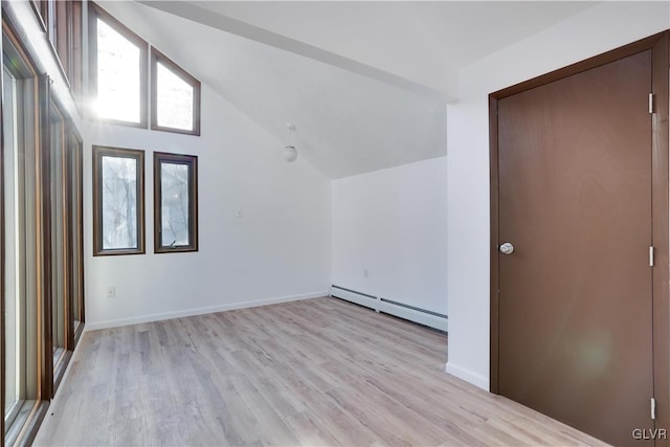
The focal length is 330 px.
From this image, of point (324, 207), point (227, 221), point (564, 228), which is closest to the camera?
point (564, 228)

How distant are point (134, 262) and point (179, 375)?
71.9 inches

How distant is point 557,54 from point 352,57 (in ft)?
3.81

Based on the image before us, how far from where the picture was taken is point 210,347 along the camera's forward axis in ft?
10.0

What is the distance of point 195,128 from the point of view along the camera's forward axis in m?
4.17

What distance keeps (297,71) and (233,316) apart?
113 inches

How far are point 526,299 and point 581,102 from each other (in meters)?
1.18

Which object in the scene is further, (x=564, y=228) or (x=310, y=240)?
(x=310, y=240)

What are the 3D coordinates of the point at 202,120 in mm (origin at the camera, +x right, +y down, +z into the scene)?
(-1679, -1301, 4199)

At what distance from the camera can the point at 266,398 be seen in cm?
217

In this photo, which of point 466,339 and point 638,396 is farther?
point 466,339

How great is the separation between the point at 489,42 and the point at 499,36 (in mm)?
77

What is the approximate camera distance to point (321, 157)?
466 cm

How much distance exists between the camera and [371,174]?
14.7 ft

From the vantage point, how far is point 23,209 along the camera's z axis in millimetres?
1801

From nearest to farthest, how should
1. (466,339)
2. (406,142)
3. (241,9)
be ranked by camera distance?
(241,9) < (466,339) < (406,142)

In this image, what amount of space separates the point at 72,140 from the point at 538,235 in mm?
3706

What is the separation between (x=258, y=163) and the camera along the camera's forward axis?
15.0ft

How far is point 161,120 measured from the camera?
13.1 ft

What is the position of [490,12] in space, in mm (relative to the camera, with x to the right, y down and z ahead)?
(911, -1239, 1940)

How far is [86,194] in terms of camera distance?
3.50 metres

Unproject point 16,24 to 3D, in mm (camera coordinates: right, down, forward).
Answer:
(-1357, -847, 1409)

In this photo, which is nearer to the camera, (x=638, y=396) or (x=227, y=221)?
(x=638, y=396)
